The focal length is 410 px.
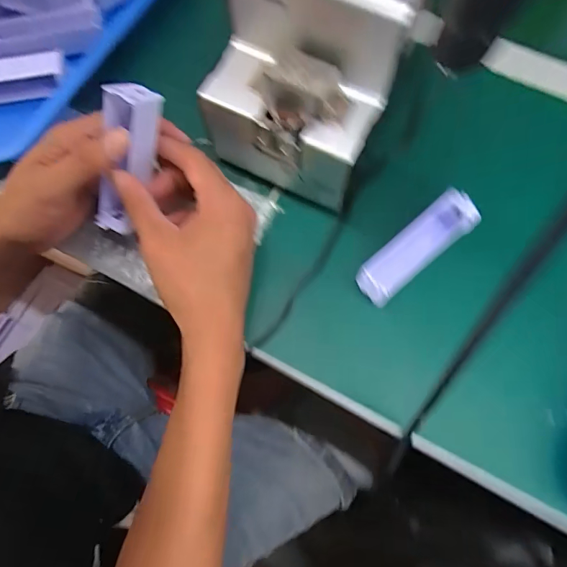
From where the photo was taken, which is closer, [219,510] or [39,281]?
[219,510]

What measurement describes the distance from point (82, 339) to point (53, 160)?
28.7cm

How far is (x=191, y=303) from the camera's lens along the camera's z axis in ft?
0.850

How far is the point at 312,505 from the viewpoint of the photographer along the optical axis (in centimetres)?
47.2

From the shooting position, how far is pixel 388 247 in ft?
1.013

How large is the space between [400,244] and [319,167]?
0.277 ft

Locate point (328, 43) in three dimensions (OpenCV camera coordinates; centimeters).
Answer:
(3.0, -15.9, 27.1)

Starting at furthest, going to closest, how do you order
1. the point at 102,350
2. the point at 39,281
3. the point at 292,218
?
1. the point at 39,281
2. the point at 102,350
3. the point at 292,218

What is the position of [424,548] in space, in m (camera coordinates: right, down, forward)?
(0.154, 0.290, 0.449)

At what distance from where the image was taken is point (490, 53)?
0.421 metres

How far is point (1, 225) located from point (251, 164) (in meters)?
0.189

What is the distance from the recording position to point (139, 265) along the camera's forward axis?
1.083 ft

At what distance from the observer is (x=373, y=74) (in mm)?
289

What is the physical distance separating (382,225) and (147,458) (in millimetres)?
360

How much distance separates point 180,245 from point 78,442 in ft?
0.948

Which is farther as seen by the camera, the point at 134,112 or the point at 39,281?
the point at 39,281

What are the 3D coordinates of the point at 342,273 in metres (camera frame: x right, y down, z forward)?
(0.047, -0.008, 0.325)

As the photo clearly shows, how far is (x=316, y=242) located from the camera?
334mm

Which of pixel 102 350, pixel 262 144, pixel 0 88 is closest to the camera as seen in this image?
pixel 262 144

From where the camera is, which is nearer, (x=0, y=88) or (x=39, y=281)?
(x=0, y=88)

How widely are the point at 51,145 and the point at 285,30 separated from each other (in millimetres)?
181

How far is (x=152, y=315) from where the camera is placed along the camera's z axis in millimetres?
620

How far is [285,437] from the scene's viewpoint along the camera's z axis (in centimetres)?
49.6
